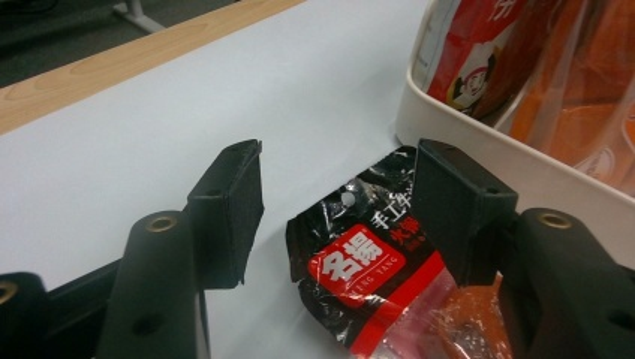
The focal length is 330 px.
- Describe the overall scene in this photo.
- A black two-fingered gripper reaches over a white tabletop with a light wooden edge, with its fingers on either side of a shiny black and red packet printed with Chinese characters. To the right, a white container holds more packages in red and orange colours. A dark floor is visible beyond the table in the top left corner.
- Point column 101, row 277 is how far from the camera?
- 2.7 inches
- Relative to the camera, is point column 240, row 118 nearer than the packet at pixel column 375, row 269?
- nope
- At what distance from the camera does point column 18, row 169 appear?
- 7.0 inches
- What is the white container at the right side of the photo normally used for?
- It is normally used for holding and storing items together.
